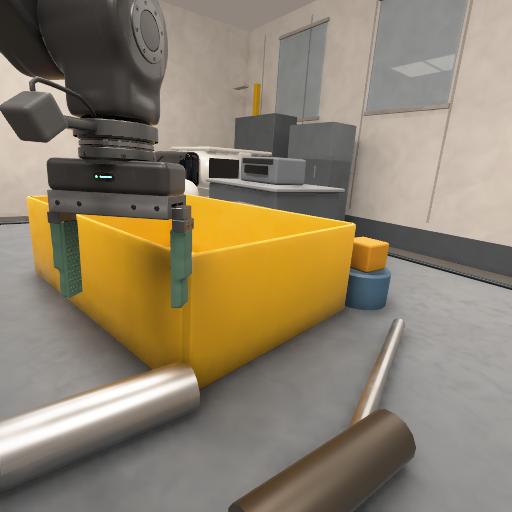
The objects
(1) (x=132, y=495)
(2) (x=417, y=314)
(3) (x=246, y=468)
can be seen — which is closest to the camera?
(1) (x=132, y=495)

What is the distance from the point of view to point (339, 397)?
42.0cm

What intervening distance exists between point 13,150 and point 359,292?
635.1 cm

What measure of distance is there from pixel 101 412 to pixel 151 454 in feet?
0.210

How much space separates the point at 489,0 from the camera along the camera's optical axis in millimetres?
3683

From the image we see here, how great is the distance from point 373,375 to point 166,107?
7019 millimetres

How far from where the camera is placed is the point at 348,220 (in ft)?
18.226

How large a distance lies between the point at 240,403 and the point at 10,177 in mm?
6443

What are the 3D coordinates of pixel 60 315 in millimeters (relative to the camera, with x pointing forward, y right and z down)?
(586, -346, 105)

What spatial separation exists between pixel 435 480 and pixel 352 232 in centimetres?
40.5

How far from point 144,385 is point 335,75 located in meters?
6.131

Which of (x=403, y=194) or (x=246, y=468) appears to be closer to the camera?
(x=246, y=468)

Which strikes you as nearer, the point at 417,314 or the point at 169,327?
the point at 169,327

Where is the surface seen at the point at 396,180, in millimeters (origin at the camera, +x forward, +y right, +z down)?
(4795, 2036, -1094)

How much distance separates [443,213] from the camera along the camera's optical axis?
14.194 feet

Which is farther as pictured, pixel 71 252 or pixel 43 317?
pixel 43 317

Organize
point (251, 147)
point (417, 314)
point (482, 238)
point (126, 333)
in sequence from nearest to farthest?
point (126, 333), point (417, 314), point (482, 238), point (251, 147)

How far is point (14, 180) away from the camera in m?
5.347

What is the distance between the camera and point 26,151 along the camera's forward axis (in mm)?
5345

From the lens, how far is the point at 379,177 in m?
5.008

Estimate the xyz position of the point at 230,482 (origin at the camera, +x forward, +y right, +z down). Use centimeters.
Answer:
(30.0, -2.3, 20.5)

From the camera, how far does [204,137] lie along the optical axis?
707.8 cm

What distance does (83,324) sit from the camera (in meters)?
0.560
